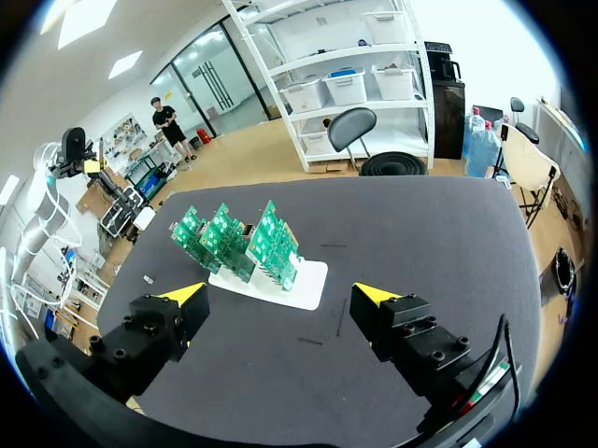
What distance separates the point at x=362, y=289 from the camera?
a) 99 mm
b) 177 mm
a) 99 mm
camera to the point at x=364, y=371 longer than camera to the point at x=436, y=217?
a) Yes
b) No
b) No
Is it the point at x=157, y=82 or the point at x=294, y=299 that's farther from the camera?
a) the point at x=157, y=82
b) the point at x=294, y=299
a) the point at x=157, y=82
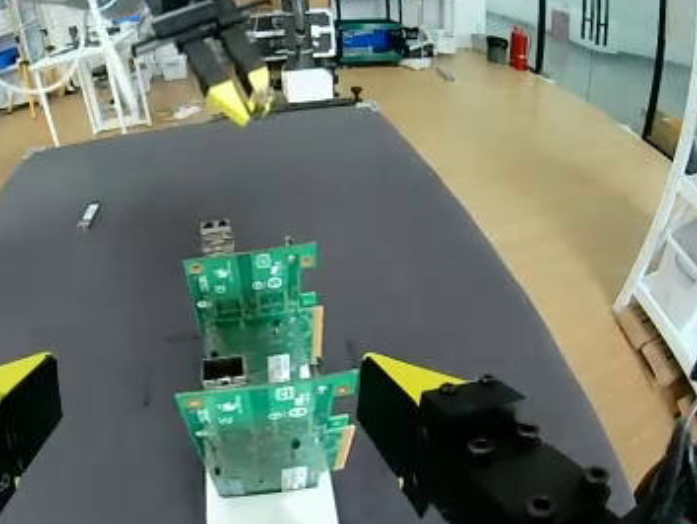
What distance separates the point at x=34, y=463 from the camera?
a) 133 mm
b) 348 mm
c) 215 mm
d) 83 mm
c) 215 mm
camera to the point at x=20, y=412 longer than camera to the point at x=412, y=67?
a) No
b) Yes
a) No
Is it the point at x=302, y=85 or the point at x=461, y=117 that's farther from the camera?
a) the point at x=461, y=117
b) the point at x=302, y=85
a) the point at x=461, y=117
